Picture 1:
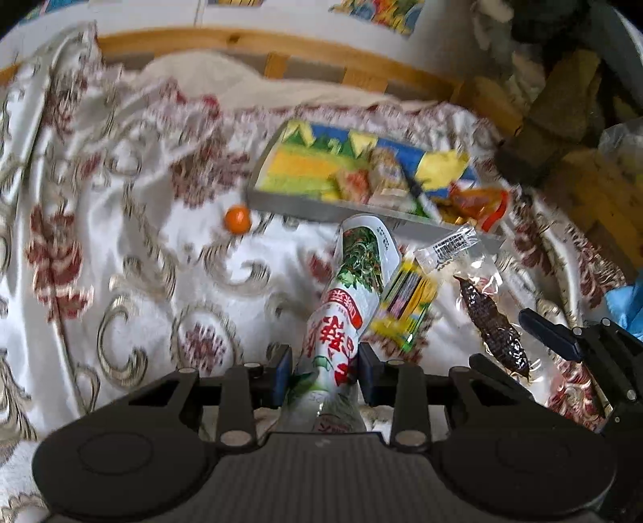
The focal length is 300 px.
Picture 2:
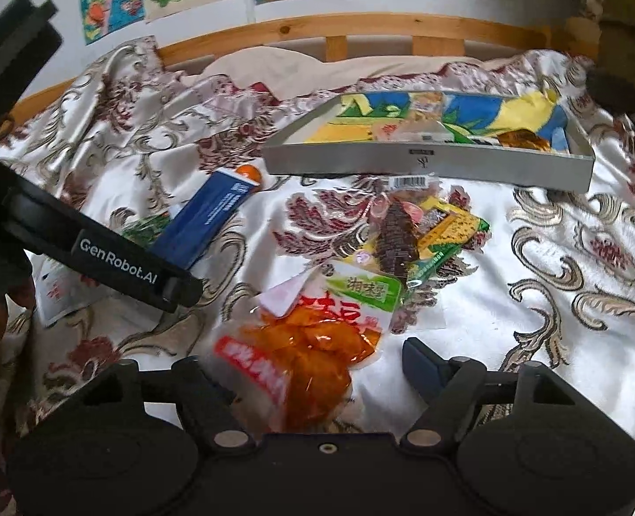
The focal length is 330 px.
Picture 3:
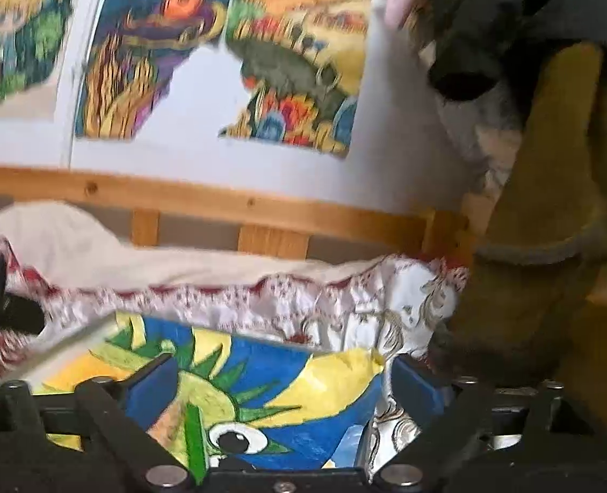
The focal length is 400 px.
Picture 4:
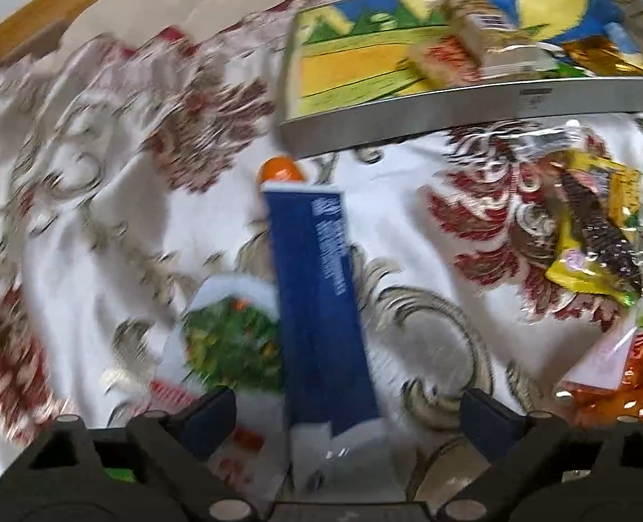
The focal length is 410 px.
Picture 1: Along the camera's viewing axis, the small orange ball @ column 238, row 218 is 32 centimetres out.
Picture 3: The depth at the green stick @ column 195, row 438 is 31 centimetres.
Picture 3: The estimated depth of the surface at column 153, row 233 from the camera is 67 centimetres.
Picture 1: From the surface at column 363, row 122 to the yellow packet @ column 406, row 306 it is 45 centimetres.
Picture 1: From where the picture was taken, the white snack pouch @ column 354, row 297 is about 15 centimetres away.
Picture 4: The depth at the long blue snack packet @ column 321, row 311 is 18 centimetres.
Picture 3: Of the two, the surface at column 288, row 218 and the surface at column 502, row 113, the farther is the surface at column 288, row 218.
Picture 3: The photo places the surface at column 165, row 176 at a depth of 71 centimetres.
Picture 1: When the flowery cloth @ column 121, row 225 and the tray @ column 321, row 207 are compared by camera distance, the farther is the tray.
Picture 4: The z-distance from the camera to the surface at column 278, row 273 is 19 centimetres.
